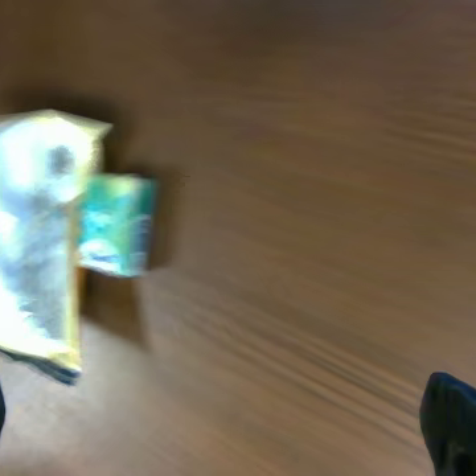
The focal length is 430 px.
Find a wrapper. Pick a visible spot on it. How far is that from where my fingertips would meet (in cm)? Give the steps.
Where the fingertips would meet: pixel (209, 394), depth ≈ 9.5 cm
Wrapper: pixel (36, 150), depth ≈ 35.4 cm
Forward = object depth - fingertip depth = 35.4 - 9.5 = 25.9 cm
Right of the fingertips ≈ -14.4 cm
Down from the fingertips ≈ -10.6 cm
Straight-line distance = √(forward² + right² + down²) = √(25.9² + (-14.4)² + (-10.6)²) = 31.5 cm
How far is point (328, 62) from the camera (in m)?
0.283
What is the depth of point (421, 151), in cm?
25.7
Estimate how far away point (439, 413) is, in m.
0.088
